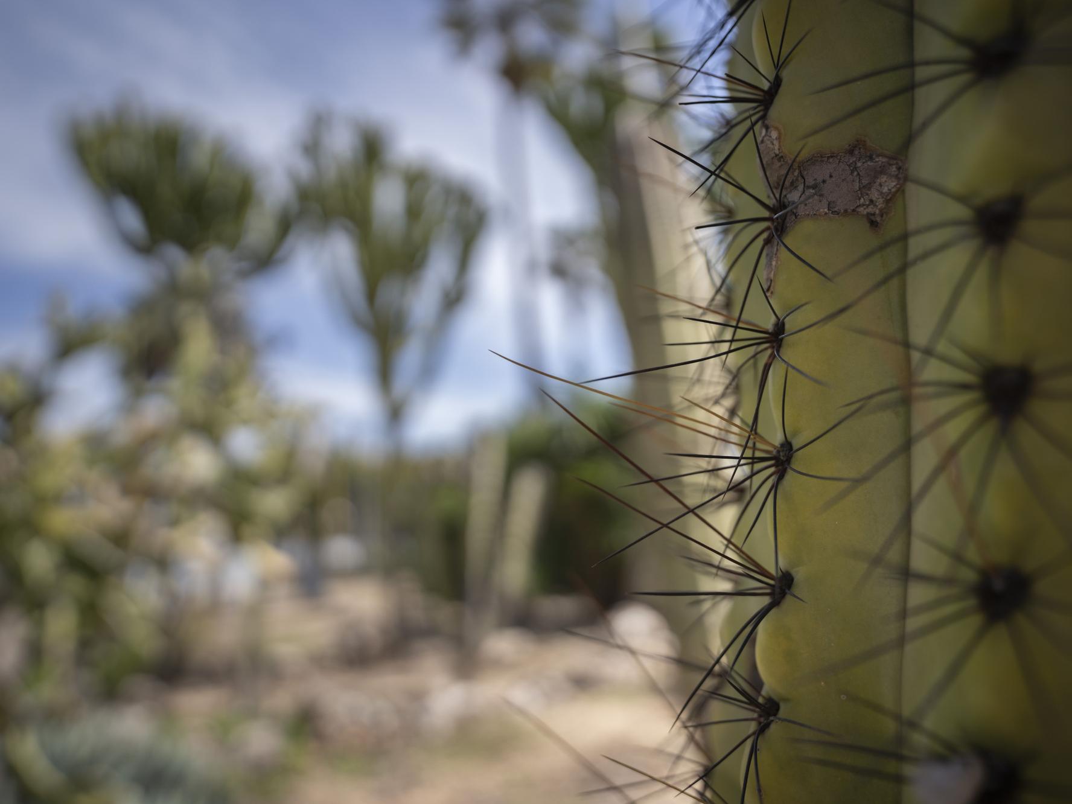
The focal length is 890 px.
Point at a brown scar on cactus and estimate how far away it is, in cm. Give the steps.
Pixel: (828, 186)
Endpoints: (769, 189), (905, 171)
Span in the image = sqrt((905 - 769)^2 + (189 - 171)^2) = 137 px
Real span ≈ 3.0 cm
Depth = focal length * real span / span in the image = 890 * 3.0 / 137 = 19.5 cm
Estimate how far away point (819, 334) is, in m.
0.19
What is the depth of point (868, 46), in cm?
19.3
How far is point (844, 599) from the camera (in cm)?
19.0
